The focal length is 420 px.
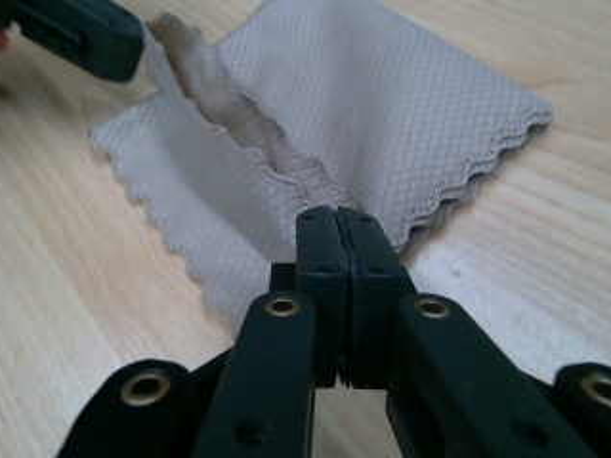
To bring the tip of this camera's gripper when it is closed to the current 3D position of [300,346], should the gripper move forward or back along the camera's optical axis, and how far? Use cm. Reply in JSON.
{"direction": "back", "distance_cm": 5.1}

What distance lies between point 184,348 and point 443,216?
8.4 centimetres

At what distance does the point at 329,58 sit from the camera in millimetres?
163

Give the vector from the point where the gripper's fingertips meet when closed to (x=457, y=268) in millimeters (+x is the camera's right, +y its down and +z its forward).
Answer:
(37, 3, 9)

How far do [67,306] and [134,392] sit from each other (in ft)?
0.300

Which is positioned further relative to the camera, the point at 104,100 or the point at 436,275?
the point at 104,100

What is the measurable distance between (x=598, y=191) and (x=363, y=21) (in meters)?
0.103

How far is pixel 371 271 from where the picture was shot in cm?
7.9

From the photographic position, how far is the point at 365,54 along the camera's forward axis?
6.13 inches

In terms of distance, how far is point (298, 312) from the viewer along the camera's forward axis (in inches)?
2.75

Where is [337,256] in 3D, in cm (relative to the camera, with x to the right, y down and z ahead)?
(0.6, 0.6, 8.4)

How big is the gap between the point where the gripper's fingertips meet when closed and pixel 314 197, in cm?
2.4

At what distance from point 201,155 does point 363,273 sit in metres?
0.089

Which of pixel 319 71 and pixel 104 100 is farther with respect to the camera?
pixel 104 100

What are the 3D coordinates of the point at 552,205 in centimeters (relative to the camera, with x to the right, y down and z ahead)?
(7.6, -0.7, 12.7)

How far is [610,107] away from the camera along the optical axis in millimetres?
143

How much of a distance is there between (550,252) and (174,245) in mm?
114

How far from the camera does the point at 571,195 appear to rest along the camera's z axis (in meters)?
0.128

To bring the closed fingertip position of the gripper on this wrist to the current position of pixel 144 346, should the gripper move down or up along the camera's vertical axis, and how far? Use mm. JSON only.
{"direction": "down", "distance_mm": 26}

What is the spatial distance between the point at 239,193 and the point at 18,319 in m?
0.084

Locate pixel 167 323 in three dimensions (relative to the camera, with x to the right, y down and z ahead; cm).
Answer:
(-4.2, 2.9, 12.5)

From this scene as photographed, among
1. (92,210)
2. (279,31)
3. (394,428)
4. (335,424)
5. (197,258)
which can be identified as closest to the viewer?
(394,428)

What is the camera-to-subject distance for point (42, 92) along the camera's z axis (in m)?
0.194

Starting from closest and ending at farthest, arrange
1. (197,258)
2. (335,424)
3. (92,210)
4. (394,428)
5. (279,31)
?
1. (394,428)
2. (335,424)
3. (197,258)
4. (92,210)
5. (279,31)

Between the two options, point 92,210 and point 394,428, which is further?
point 92,210

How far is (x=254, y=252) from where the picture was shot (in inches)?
4.80

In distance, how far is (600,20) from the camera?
16.7 cm
